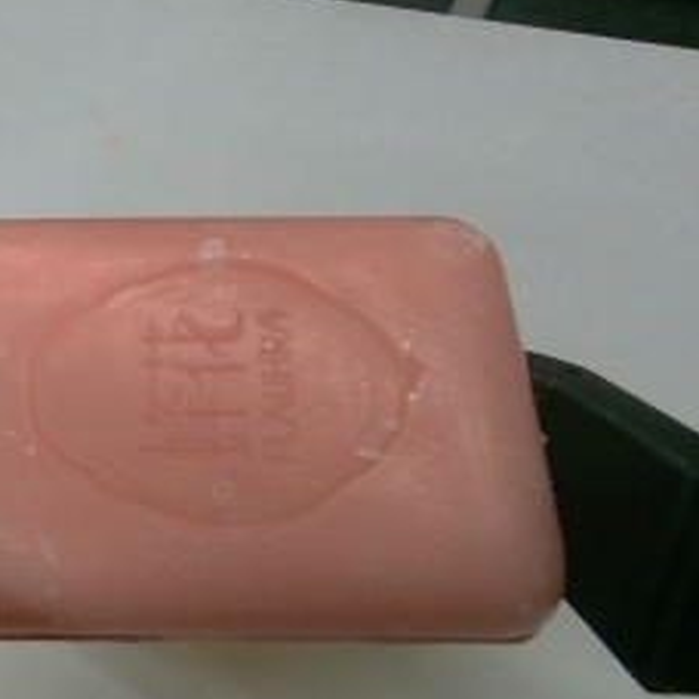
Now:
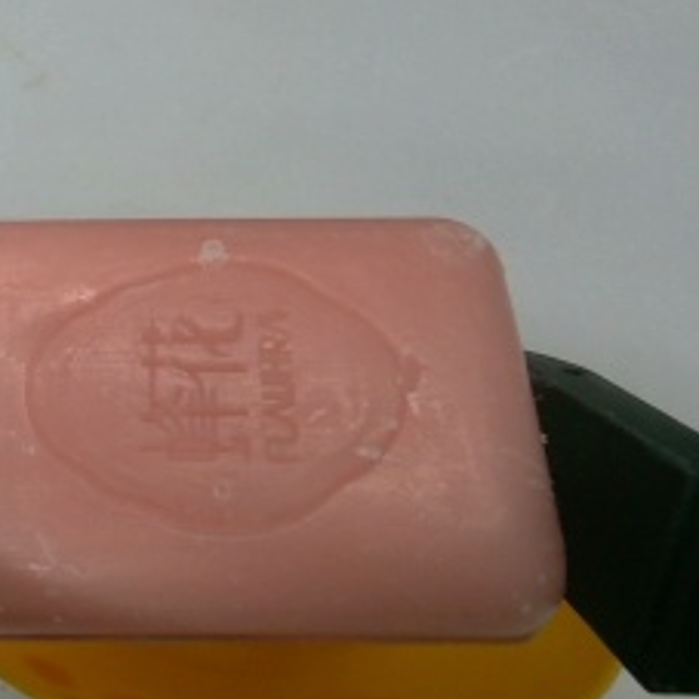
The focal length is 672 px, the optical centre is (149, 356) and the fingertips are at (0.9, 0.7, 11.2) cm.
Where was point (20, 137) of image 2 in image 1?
[98, 181]
